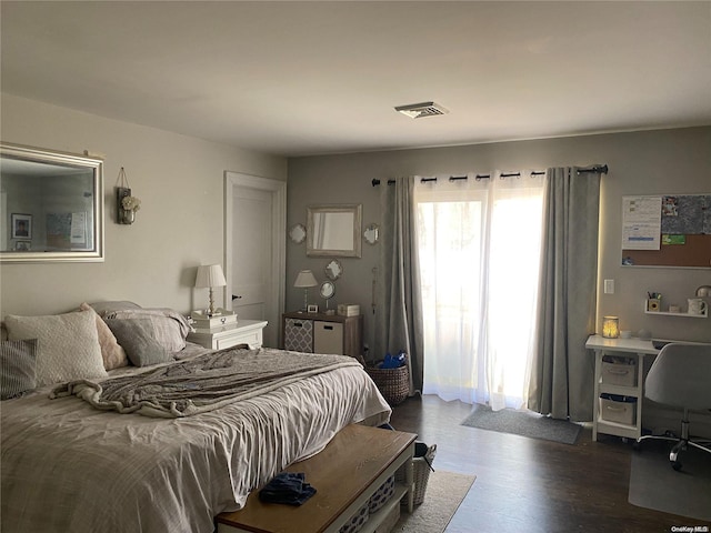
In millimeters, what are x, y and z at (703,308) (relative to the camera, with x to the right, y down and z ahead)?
(2673, 320, 4117)

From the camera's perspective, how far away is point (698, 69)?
2.85 metres

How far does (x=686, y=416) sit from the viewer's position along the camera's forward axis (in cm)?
378

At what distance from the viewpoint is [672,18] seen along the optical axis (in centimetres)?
222

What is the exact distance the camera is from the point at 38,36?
2.49 meters

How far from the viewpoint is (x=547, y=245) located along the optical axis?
4.63 metres

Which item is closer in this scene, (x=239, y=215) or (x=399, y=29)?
(x=399, y=29)

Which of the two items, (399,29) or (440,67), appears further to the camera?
(440,67)

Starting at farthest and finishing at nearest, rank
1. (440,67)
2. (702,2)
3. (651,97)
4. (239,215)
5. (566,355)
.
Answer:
(239,215), (566,355), (651,97), (440,67), (702,2)

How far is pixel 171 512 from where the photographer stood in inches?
78.4

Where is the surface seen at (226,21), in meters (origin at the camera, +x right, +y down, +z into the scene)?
(-0.55, -1.05, 2.30)

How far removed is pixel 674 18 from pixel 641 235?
2.51 metres

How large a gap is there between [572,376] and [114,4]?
4.21m

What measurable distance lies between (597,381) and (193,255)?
11.6ft

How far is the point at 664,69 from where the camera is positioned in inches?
112

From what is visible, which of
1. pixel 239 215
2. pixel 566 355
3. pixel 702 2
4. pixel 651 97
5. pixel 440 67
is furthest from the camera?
pixel 239 215

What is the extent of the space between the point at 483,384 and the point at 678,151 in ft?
8.39

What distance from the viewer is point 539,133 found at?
458cm

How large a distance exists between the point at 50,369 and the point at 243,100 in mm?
2008

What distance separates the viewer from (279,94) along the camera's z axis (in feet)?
11.2

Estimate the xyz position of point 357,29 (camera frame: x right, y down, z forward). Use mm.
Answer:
(7, -1040, 2354)

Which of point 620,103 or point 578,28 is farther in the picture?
point 620,103

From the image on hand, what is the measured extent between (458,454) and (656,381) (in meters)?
1.47
